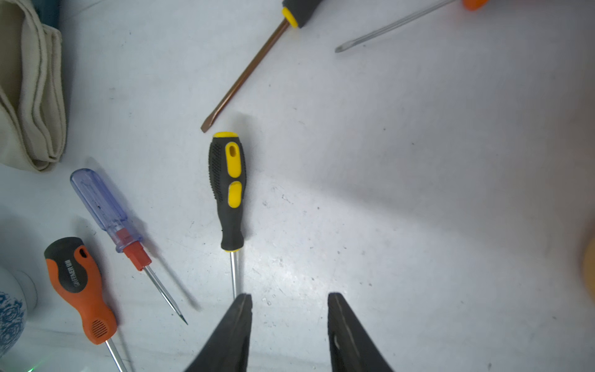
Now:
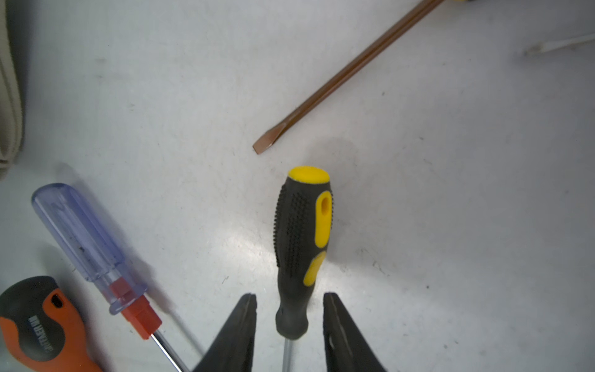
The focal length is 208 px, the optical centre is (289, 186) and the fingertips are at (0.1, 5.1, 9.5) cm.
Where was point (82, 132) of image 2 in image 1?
[101, 135]
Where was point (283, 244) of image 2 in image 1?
[212, 179]
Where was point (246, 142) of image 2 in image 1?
[197, 126]
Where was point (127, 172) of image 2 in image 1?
[128, 157]
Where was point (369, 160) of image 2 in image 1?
[268, 127]
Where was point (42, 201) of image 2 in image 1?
[76, 180]
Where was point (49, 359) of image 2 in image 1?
[77, 292]
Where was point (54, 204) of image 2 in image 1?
[84, 182]
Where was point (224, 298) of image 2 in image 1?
[193, 238]
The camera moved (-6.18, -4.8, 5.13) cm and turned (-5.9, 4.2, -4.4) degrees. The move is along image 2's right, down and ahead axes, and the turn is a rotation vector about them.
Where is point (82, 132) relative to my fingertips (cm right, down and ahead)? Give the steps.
In image 1: (101, 135)
Lens distortion: small
Corrected for the turn = (101, 135) rotated by (5.9, -4.2, 4.4) degrees = (69, 90)
Parallax in y = 90 - 132 = -42 px
Pixels from centre = 90 - 186 = -96 px
Depth = (focal length × move down - pixels from centre × move ahead) / parallax = (208 × (-4.8) - (-96) × 5.13) / (-42) = (-998.4 - (-492.48)) / (-42) = -505.92 / (-42) = 12.0 cm
Right of the camera ≈ -12.0 cm
Down from the camera ≈ -2.9 cm
From the fingertips = (right, down, depth) - fingertips = (-12.0, -2.9, 12.0) - (0.1, 5.1, 9.5) = (-12.1, -8.0, 2.5) cm
Is that point where the fingertips would close? no
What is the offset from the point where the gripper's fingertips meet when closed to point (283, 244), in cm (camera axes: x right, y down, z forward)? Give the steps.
In image 1: (212, 179)
Lens distortion: small
Corrected for the turn = (212, 179) rotated by (5.9, -4.2, 4.4) degrees = (195, 150)
Parallax in y = 150 - 244 = -94 px
Pixels from centre = 150 - 186 = -36 px
Depth = (focal length × move down - pixels from centre × move ahead) / parallax = (208 × (-4.8) - (-36) × 5.13) / (-94) = (-998.4 - (-184.68)) / (-94) = -813.72 / (-94) = 8.7 cm
Right of the camera = (x - centre x) × depth / focal length = (283 - 289) × 8.7 / 208 = -0.3 cm
Down from the camera = (y - centre y) × depth / focal length = (244 - 186) × 8.7 / 208 = 2.4 cm
From the fingertips = (right, down, depth) - fingertips = (-0.3, 2.4, 8.7) - (0.1, 5.1, 9.5) = (-0.4, -2.7, -0.8) cm
Is that point where the fingertips would close? no
